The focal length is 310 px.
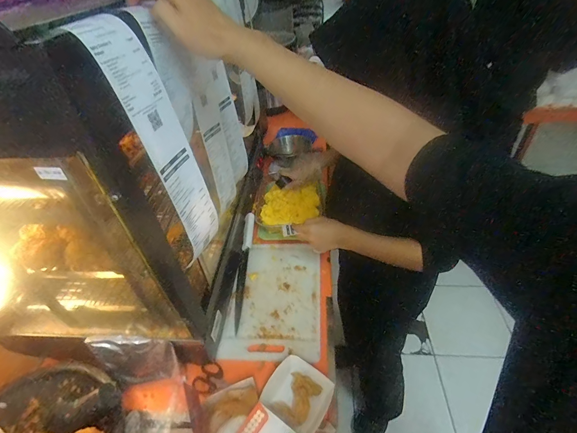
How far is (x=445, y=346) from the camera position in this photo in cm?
135.3

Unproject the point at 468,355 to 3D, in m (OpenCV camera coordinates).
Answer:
(0.774, 0.597, 1.317)

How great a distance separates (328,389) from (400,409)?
2.966 ft

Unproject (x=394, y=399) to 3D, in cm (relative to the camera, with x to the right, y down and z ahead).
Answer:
(44.0, 76.3, 127.7)

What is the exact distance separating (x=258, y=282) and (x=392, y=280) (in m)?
0.647

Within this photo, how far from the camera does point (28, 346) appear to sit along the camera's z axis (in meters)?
0.660

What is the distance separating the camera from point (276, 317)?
0.744 m

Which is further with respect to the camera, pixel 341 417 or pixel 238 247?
pixel 341 417

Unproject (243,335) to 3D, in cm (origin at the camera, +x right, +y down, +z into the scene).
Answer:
(-10.6, 27.9, 71.8)

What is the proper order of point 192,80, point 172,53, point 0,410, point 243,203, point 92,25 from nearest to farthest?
1. point 92,25
2. point 172,53
3. point 192,80
4. point 0,410
5. point 243,203

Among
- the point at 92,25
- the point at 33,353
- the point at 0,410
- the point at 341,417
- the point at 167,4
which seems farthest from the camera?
the point at 341,417

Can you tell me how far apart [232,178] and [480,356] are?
4.298ft

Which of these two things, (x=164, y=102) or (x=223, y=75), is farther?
(x=223, y=75)

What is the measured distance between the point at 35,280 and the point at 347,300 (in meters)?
1.078

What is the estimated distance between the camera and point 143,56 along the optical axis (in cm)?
34.9

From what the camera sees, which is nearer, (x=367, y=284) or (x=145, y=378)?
(x=145, y=378)

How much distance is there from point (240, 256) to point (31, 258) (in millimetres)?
461

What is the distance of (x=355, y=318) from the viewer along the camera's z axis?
131.9 centimetres

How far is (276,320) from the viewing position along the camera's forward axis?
2.423 feet

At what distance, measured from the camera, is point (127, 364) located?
62.3 cm

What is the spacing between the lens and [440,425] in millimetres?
1249

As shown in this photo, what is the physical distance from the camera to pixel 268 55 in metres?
0.377

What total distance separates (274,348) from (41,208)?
1.669 feet
